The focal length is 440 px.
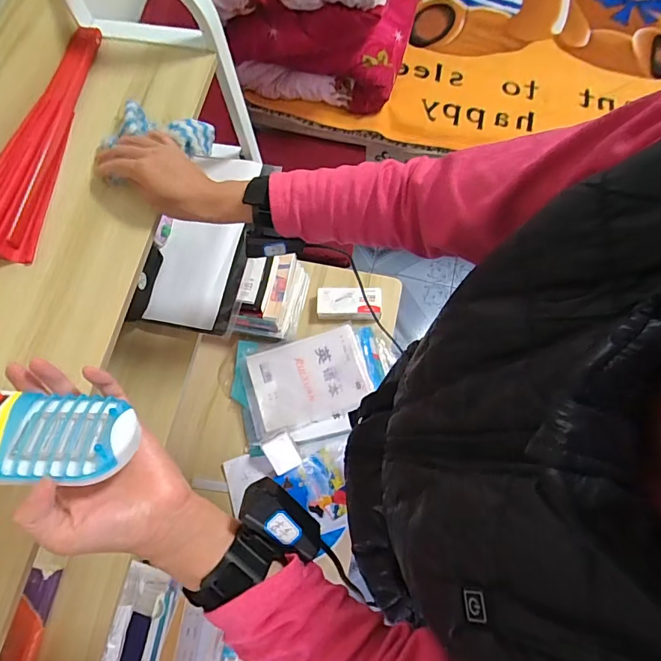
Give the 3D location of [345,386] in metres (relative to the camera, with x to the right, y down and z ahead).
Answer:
(0.036, 0.131, 1.020)

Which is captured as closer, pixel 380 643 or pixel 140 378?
pixel 380 643

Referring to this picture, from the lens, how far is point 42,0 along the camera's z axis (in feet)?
1.70

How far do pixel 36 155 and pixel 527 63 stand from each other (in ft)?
4.38

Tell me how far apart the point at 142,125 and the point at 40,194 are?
142 millimetres

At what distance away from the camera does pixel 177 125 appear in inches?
20.15

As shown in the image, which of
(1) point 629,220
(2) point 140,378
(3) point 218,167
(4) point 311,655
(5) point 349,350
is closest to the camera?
(1) point 629,220

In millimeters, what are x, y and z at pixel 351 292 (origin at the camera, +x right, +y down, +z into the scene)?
(53, -94, 1081)

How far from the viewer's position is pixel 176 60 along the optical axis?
58.8 cm

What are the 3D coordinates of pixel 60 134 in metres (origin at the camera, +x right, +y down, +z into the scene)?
(-0.328, -0.239, 0.529)

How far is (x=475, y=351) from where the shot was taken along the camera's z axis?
0.978 feet

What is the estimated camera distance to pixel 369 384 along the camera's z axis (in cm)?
101.7

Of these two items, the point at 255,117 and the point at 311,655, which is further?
the point at 255,117

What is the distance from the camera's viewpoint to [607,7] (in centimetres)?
133.7

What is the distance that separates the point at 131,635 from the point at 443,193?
773mm

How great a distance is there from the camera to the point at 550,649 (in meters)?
0.20

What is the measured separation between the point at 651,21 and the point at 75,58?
1.63 m

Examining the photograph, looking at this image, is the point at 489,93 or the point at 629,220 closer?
the point at 629,220

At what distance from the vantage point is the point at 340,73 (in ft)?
3.76

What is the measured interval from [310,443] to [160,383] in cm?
42.7

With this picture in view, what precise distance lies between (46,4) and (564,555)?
745 millimetres

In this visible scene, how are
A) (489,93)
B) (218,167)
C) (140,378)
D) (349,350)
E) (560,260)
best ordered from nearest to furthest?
(560,260) → (140,378) → (218,167) → (349,350) → (489,93)

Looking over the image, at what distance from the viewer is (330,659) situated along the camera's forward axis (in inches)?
12.09
